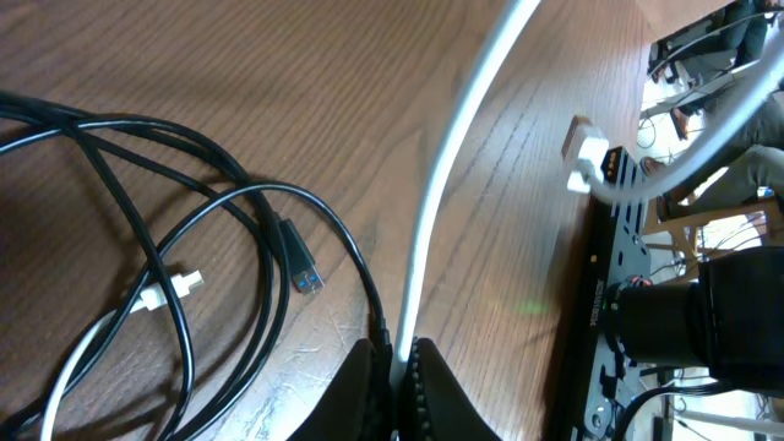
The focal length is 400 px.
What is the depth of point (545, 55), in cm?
41.7
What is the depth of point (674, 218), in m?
1.827
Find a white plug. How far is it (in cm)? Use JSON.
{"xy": [151, 300], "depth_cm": 16.6}
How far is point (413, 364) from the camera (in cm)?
8.3
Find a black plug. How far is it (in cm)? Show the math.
Pixel: (306, 277)
Edges: (282, 220), (312, 291)
Size in pixels = sqrt((312 - 282)**2 + (291 - 220)**2) = 77 px
Real size ~ 4.0 cm
Depth = focal length * real size / size in pixels = 400 * 4.0 / 77 = 20.8 cm
